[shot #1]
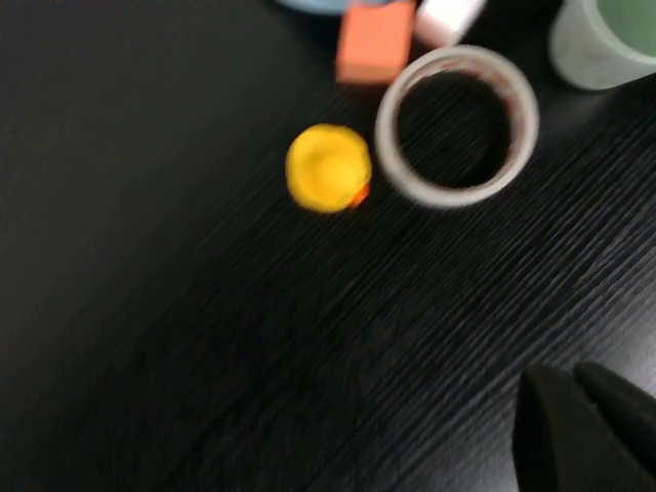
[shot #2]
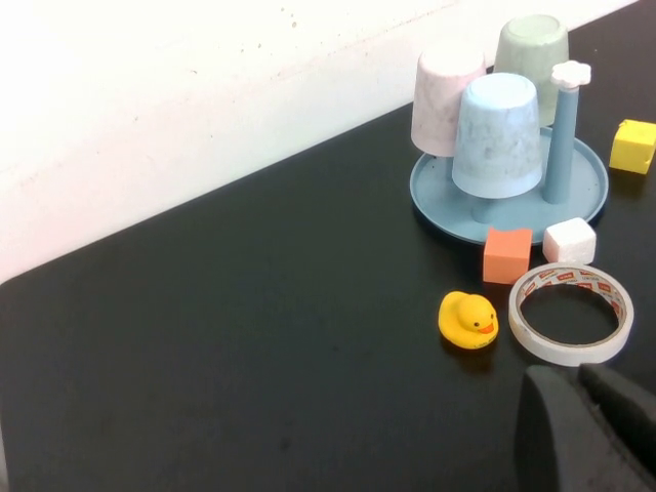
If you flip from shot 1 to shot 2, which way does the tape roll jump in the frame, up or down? down
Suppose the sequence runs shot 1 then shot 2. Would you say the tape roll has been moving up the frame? no
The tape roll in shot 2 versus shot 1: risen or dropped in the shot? dropped
